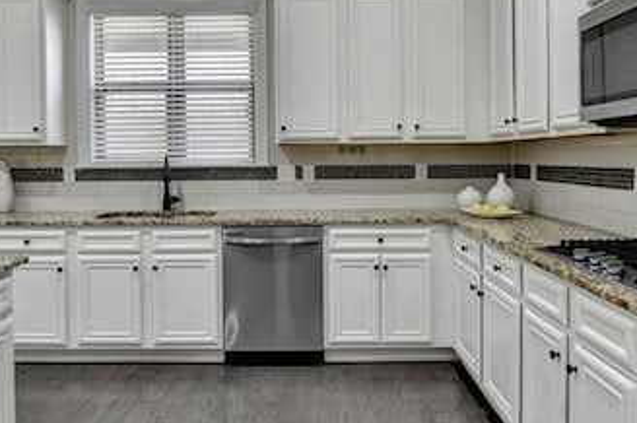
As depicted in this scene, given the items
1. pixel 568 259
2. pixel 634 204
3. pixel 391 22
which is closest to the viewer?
pixel 568 259

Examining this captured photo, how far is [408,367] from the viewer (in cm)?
382

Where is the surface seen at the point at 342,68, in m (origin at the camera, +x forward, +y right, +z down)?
(3.88, 0.16, -0.93)

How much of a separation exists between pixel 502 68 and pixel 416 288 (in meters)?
1.41

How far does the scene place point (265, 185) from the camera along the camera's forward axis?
4341mm

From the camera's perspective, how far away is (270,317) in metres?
3.81

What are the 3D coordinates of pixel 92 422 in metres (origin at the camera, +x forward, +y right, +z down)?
(3.16, -1.09, 1.01)

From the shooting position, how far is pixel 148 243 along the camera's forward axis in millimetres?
3824

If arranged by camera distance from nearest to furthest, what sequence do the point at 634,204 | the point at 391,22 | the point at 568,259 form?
the point at 568,259 → the point at 634,204 → the point at 391,22

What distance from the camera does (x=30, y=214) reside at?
4.27m

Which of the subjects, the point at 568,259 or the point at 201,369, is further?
the point at 201,369

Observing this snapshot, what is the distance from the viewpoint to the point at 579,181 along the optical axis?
3.21 metres

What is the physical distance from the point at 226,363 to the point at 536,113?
7.76 feet

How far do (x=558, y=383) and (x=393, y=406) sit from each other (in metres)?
1.28

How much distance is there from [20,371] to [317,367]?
1794mm

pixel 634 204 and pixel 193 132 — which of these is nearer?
pixel 634 204

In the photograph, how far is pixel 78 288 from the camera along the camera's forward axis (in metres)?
3.86

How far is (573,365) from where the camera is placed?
1981 mm

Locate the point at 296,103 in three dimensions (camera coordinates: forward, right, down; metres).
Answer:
(3.95, -0.14, -0.71)

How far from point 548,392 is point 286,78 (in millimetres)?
2485

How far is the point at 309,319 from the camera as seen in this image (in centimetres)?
380

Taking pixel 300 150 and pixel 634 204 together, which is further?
pixel 300 150

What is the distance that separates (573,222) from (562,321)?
1.38 meters
